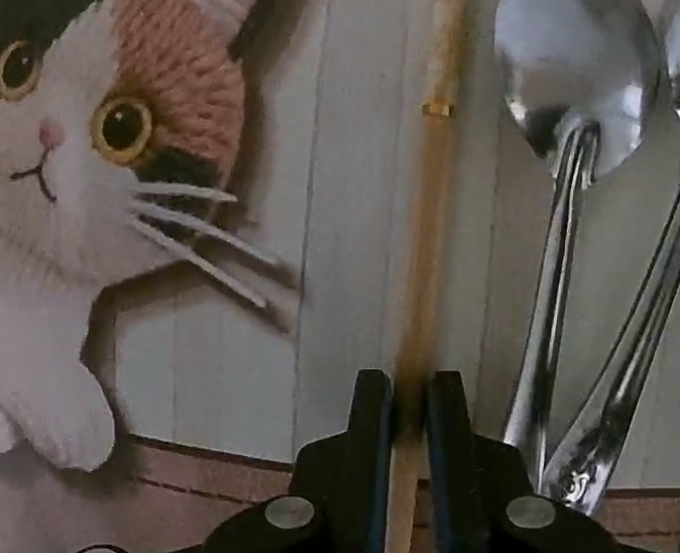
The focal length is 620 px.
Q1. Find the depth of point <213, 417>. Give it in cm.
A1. Depth: 11.8 centimeters.

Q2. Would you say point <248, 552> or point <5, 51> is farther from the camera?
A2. I think point <5, 51>.

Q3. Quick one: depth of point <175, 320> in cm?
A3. Close to 11.8 centimeters.

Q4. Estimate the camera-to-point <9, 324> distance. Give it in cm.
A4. That's 12.6 centimeters.

